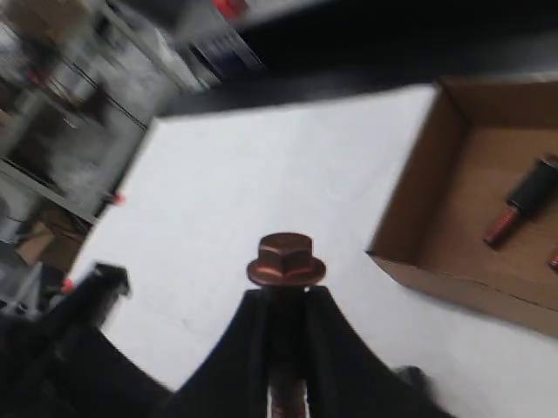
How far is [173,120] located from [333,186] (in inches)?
17.13

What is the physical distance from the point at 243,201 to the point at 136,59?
2.472 m

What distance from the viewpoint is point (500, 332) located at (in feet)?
0.885

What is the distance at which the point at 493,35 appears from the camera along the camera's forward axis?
416 mm

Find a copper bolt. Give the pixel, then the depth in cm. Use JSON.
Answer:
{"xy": [286, 259], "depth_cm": 10.1}

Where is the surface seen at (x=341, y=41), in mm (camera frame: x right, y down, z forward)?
(77, -198, 569)

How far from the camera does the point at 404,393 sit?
71 millimetres

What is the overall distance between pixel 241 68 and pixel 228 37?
0.062 metres

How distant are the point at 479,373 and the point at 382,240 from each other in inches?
3.93

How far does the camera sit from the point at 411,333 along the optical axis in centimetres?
30.2

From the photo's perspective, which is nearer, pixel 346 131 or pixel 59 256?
pixel 346 131

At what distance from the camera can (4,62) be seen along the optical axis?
6.554 feet

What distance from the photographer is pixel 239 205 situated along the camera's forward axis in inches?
19.95

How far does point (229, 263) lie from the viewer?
0.463 meters

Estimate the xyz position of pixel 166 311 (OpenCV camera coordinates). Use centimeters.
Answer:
(-13.0, 13.5, 48.3)

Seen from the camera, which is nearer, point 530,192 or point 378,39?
point 530,192

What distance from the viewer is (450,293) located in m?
0.285

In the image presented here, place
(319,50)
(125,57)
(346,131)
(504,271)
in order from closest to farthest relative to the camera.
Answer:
(504,271)
(346,131)
(319,50)
(125,57)
